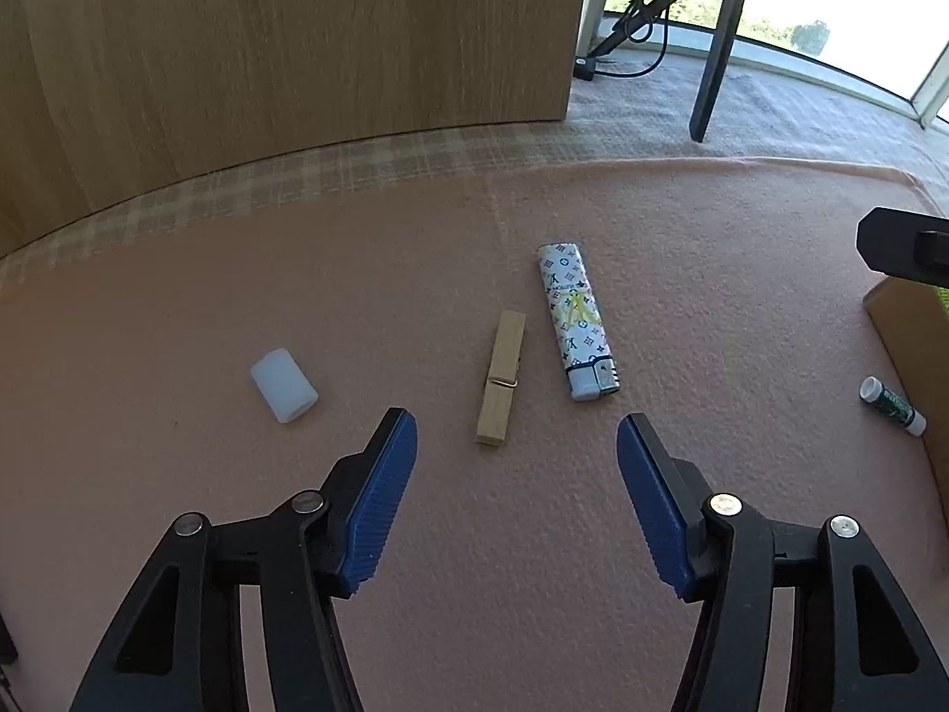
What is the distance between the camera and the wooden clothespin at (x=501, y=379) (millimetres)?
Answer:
Roughly 180 mm from the viewpoint.
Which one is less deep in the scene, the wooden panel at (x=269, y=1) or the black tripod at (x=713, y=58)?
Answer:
The wooden panel is in front.
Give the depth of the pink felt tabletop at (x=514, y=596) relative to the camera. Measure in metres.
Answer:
The pink felt tabletop at (x=514, y=596) sits about 0.145 m away.
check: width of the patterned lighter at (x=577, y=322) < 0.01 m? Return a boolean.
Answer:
false
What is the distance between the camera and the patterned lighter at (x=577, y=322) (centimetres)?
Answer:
Its depth is about 20.0 cm.
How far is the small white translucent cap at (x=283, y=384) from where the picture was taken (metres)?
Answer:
That's 0.166 m.
